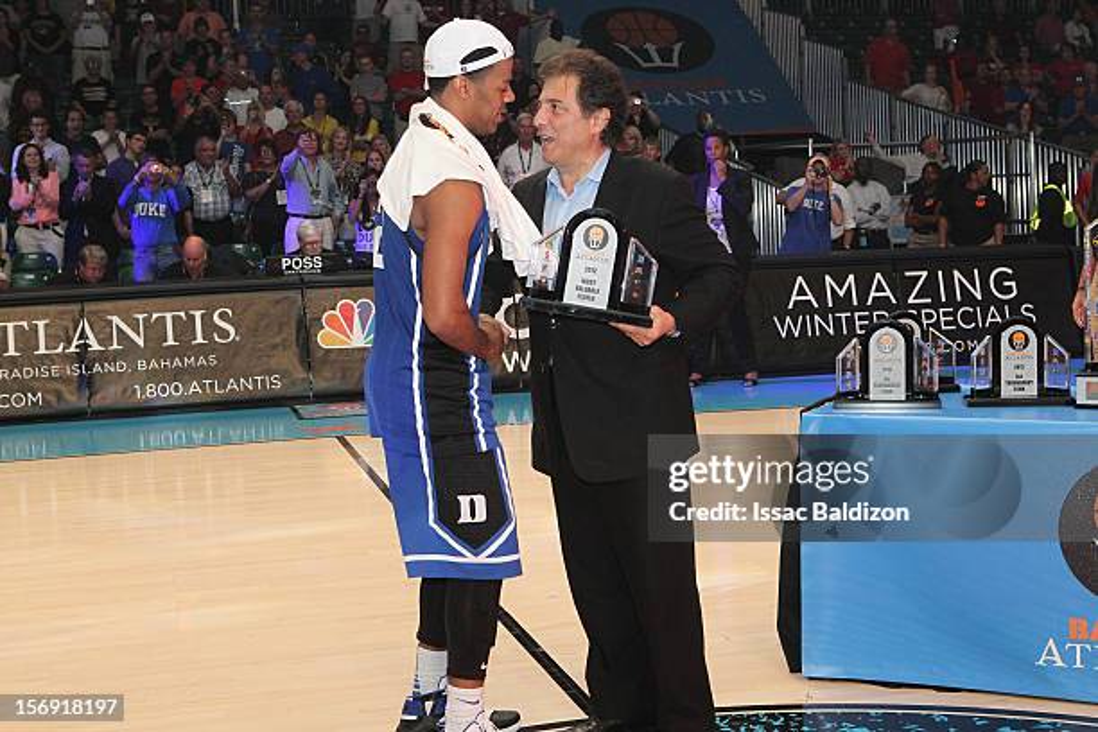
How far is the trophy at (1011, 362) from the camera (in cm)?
535.9
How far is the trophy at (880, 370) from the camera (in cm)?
537.5
